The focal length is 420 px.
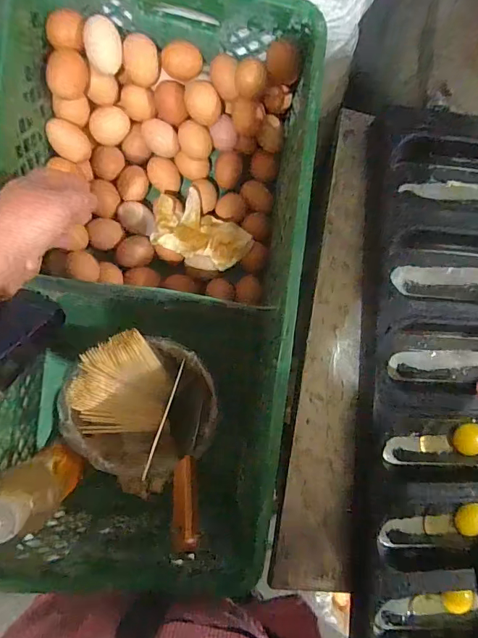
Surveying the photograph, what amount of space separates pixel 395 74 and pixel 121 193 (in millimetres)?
437

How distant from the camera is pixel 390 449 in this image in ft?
1.467

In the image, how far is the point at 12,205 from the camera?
37.1 cm

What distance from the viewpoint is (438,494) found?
0.445 metres

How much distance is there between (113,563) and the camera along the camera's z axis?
466 mm

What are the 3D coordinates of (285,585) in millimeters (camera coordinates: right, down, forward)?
(51, 292, 424)

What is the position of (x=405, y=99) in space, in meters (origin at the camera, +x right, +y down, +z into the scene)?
(0.228, -0.290, 0.594)

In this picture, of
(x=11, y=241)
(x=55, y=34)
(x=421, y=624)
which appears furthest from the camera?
(x=55, y=34)

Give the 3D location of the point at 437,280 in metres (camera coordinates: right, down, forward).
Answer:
(0.228, -0.042, 0.472)

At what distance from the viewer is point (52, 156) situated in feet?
1.867

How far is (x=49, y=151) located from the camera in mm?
569

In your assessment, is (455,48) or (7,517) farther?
(455,48)

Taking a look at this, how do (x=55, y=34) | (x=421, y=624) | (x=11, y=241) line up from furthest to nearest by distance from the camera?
(x=55, y=34) > (x=421, y=624) > (x=11, y=241)

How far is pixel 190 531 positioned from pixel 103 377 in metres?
0.202

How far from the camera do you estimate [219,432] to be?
624mm

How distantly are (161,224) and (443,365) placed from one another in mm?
390

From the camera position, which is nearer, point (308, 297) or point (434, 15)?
point (308, 297)

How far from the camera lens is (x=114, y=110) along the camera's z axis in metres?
0.586

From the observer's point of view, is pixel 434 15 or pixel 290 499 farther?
pixel 434 15

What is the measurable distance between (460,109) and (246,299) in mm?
353

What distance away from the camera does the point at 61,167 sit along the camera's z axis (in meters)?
0.573

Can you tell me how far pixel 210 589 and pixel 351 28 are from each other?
724 millimetres

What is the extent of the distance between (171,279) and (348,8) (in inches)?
15.77
